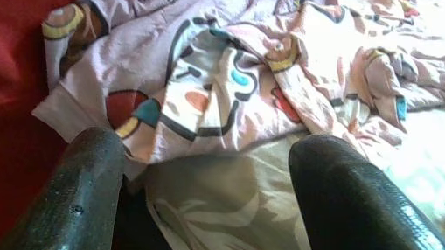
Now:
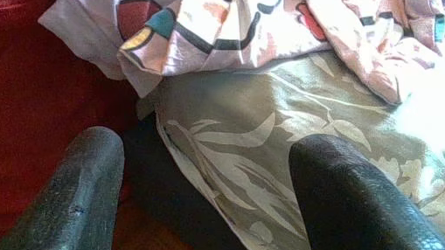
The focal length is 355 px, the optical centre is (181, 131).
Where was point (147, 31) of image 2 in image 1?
[134, 120]
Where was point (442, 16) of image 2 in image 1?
[402, 96]
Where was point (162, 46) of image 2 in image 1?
[148, 135]
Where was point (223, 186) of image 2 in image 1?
out of view
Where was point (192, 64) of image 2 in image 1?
[177, 151]
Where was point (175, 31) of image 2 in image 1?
[160, 122]
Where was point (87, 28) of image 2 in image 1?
[78, 118]
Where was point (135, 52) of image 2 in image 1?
[123, 141]
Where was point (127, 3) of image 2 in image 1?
[115, 95]
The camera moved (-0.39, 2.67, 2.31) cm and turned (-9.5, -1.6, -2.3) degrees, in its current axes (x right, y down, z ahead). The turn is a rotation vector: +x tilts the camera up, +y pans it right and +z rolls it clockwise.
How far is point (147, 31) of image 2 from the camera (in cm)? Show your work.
Match in image 1: (134, 120)
Lens distortion: small
With the camera's turn undone = (134, 120) rotated by (9.5, 1.6, 2.3) degrees = (145, 59)
Disparity in y = 59 − 31 = 28 px
Pixels from centre = 59 − 131 = -72 px
Depth = (focal length × move down − pixels from centre × move ahead) / disparity = (355 × 2.67 − (-72) × 2.31) / 28 = (947.85 − (-166.32)) / 28 = 1114.17 / 28 = 39.8 cm
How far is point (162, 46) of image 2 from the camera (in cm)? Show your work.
Match in image 1: (148, 135)
Lens distortion: small
With the camera's turn undone = (148, 135) rotated by (9.5, 1.6, 2.3) degrees = (159, 75)
Disparity in y = 75 − 46 = 29 px
Pixels from centre = 75 − 131 = -56 px
Depth = (focal length × move down − pixels from centre × move ahead) / disparity = (355 × 2.67 − (-56) × 2.31) / 29 = (947.85 − (-129.36)) / 29 = 1077.21 / 29 = 37.1 cm
